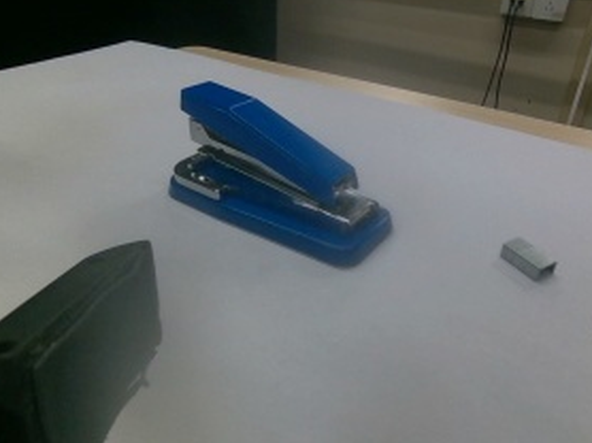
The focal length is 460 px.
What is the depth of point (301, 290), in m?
0.213
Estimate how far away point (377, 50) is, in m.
1.522
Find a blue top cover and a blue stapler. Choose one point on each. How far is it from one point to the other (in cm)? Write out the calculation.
Blue top cover: pixel (254, 130), depth ≈ 24.1 cm
Blue stapler: pixel (260, 177), depth ≈ 25.3 cm
Difference across the image ≈ 2.3 cm
Depth difference = 25.3 - 24.1 = 1.2 cm
Distance = √(difference across the image² + depth difference²) = √(2.3² + 1.2²) = 2.6 cm
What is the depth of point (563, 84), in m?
1.326
